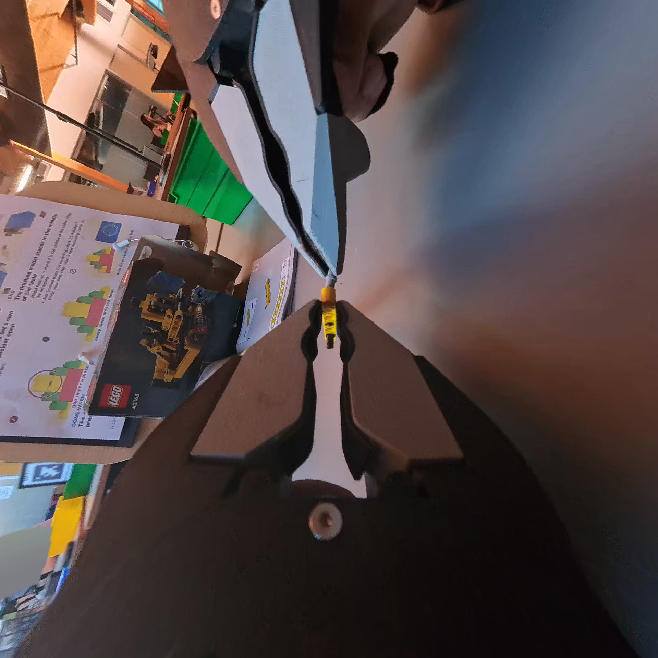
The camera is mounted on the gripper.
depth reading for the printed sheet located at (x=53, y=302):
32.4cm
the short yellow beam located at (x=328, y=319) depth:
14.1cm
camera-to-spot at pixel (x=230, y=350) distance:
32.3cm
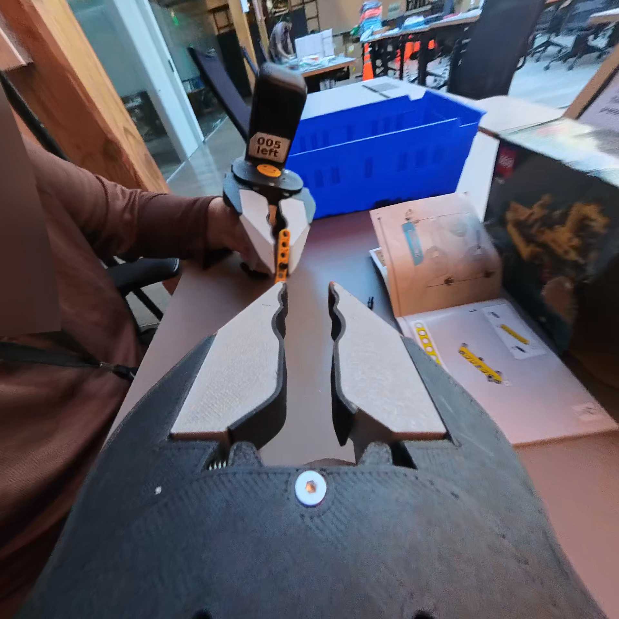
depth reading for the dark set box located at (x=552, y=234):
18.4cm
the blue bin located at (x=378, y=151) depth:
34.2cm
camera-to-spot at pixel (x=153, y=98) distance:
363.8cm
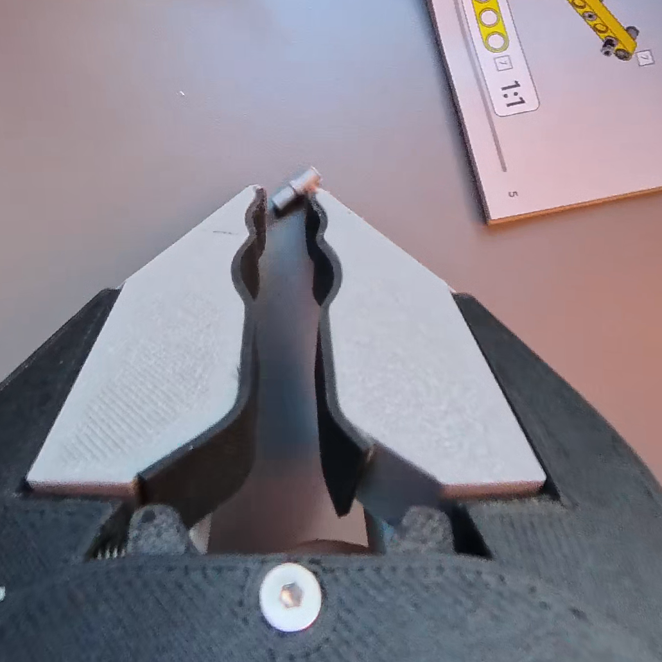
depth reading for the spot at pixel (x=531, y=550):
6.5cm
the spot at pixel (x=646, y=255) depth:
15.3cm
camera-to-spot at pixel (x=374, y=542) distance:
14.3cm
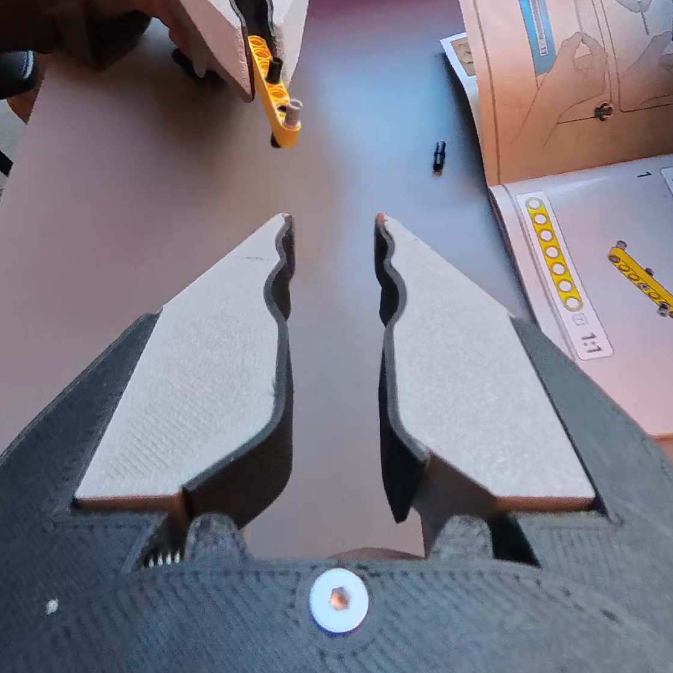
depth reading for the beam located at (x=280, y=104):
15.7cm
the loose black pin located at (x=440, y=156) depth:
23.5cm
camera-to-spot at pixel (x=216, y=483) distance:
6.9cm
